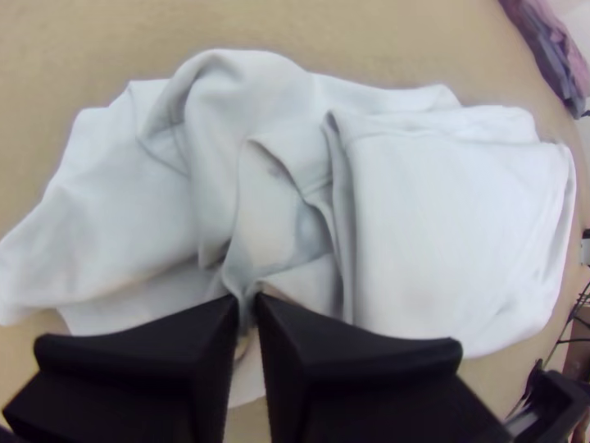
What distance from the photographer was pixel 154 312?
0.388ft

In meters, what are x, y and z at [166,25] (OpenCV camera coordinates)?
(-0.078, -0.132, 0.140)

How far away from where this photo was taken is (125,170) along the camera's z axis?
11.8 cm

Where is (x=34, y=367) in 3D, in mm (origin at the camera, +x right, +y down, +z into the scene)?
(-153, 90, 98)

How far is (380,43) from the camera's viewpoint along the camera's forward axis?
19.2 centimetres

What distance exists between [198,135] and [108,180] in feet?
0.167

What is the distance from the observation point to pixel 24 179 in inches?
4.20

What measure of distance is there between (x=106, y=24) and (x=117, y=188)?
13.0 centimetres

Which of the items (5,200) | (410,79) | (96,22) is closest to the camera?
(5,200)

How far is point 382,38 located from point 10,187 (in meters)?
0.292

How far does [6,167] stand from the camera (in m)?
0.102

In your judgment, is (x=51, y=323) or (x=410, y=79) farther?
(x=410, y=79)

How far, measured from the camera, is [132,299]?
0.116 metres

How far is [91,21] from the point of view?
0.123 metres

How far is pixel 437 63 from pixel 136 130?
25.9 centimetres

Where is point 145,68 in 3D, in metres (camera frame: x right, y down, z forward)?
(-0.086, -0.094, 0.135)

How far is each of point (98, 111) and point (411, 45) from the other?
0.253 m

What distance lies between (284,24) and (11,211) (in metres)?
0.219

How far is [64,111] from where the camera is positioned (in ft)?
0.384

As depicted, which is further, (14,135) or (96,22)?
(96,22)

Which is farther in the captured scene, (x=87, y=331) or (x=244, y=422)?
(x=244, y=422)

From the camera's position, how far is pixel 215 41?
15.0 centimetres

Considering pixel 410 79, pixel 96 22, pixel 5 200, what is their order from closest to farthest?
pixel 5 200 < pixel 96 22 < pixel 410 79
